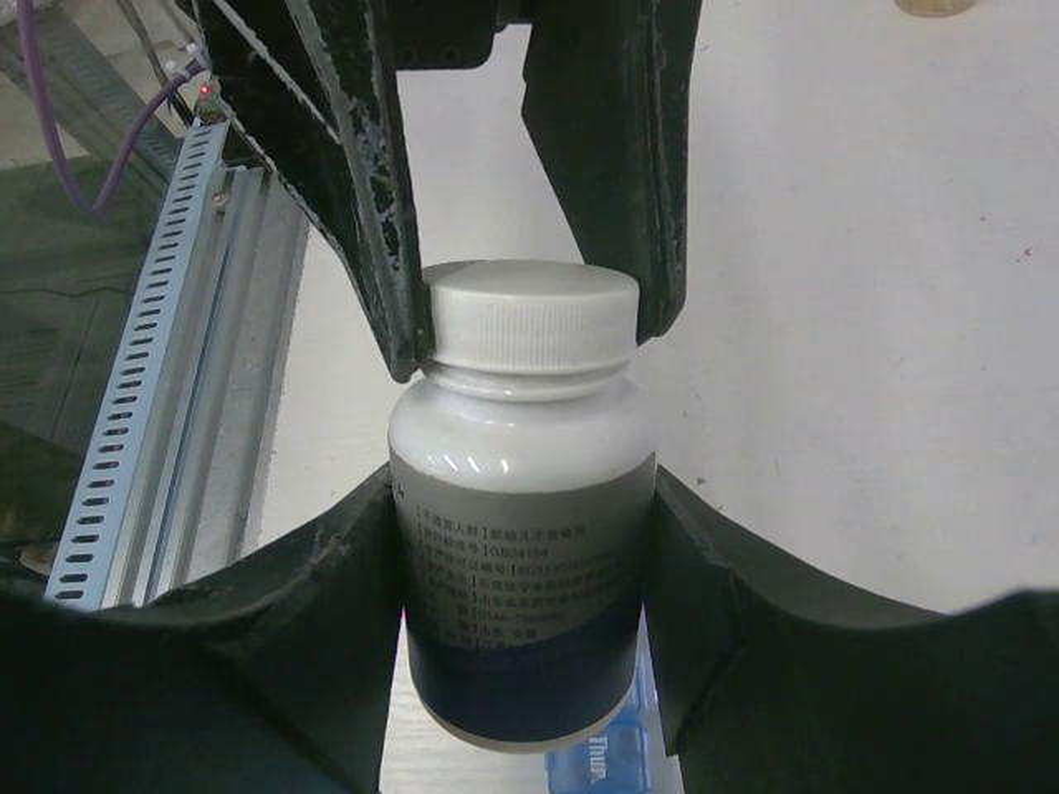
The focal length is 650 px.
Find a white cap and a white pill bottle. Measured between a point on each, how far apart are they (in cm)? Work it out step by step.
White cap: at (508, 315), depth ≈ 9.8 cm
White pill bottle: at (523, 439), depth ≈ 10.2 cm
Offset in the image plane ≈ 1.9 cm
Depth offset = 10.2 - 9.8 = 0.4 cm
Straight-line distance = sqrt(offset in the image plane^2 + depth offset^2) = sqrt(1.9^2 + 0.4^2) = 1.9 cm
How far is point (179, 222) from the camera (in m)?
0.466
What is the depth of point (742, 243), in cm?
36.1
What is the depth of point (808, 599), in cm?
7.4
